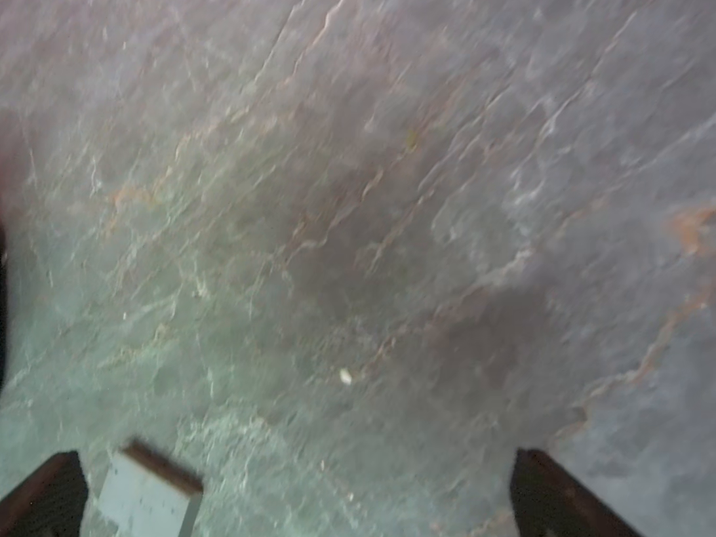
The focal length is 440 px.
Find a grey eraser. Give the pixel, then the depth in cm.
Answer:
[149,509], 18.5 cm

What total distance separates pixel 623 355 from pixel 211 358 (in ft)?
0.521

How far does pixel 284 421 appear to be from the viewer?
7.32 inches

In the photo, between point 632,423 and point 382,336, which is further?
point 382,336

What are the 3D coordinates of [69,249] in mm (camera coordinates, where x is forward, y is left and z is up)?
(238, 170, 10)

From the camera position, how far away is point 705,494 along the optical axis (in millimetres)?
150

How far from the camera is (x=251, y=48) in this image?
23.1cm

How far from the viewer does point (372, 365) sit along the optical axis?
181 mm

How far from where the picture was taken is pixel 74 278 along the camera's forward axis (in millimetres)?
232

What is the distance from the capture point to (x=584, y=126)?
178 millimetres

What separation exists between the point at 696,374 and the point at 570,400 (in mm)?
36

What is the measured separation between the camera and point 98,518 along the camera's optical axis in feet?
0.655

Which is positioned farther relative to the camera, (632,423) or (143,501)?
(143,501)

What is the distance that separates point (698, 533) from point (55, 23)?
425 millimetres

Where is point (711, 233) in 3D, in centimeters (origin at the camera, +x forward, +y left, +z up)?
(16.2, -11.3, 1.2)

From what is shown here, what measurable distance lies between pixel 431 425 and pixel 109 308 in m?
0.170

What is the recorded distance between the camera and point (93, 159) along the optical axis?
0.248m

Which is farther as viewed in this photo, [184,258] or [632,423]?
[184,258]
